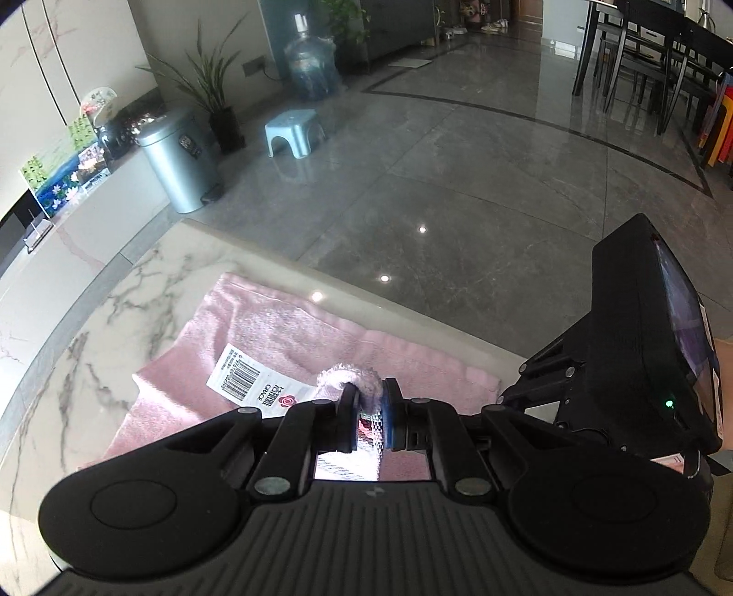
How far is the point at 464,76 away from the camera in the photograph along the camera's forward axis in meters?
1.912

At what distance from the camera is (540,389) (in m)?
0.191

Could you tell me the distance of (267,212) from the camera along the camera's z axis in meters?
1.173

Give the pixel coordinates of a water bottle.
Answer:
(312, 60)

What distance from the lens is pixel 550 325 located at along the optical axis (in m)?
0.791

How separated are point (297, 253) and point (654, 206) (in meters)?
1.443

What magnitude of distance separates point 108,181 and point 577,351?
61.35 inches

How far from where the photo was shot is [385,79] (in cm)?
196.1

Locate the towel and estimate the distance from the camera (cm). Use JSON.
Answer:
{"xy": [293, 335], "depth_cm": 32.7}

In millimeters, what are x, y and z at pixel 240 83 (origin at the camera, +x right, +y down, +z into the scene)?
(-781, -1310, 1600)

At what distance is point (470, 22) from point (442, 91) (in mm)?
2892

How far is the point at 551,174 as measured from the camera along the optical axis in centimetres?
115.8

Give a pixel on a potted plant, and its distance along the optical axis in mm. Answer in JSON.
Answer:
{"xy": [211, 87], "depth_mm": 1252}

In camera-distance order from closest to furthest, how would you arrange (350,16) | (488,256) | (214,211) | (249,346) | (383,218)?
(249,346) → (488,256) → (383,218) → (214,211) → (350,16)

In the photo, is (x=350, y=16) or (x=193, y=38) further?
(x=350, y=16)

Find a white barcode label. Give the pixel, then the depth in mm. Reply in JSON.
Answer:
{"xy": [238, 381], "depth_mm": 304}

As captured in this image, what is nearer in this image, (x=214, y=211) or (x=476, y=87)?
(x=214, y=211)

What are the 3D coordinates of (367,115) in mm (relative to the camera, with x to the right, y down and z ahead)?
(-30, -986, 1586)

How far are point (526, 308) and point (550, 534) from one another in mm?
868

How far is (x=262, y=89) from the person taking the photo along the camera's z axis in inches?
68.69

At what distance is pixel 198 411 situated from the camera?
28.9 centimetres
